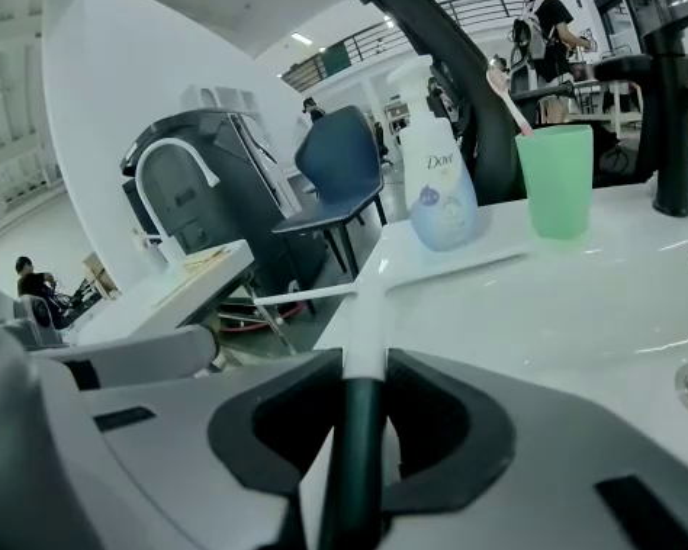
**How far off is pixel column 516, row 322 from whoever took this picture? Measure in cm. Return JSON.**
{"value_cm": 11.3}

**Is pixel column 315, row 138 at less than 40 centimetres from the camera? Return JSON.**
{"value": false}

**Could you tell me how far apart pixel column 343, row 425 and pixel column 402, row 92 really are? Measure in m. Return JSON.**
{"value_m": 0.226}

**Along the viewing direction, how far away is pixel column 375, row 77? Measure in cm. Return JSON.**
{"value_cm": 379.8}

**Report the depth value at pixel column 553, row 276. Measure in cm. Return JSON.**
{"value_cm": 11.8}

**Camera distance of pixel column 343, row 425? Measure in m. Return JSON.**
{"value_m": 0.094}

